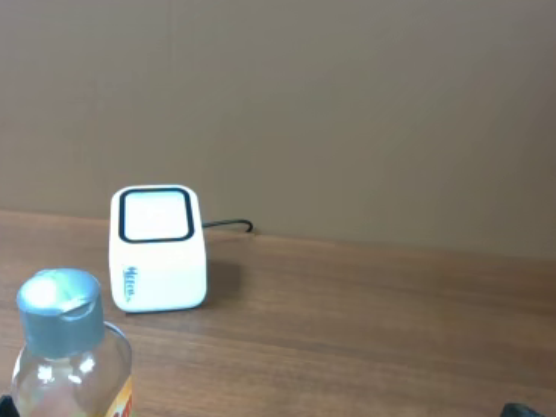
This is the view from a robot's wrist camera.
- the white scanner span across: 8.8 cm
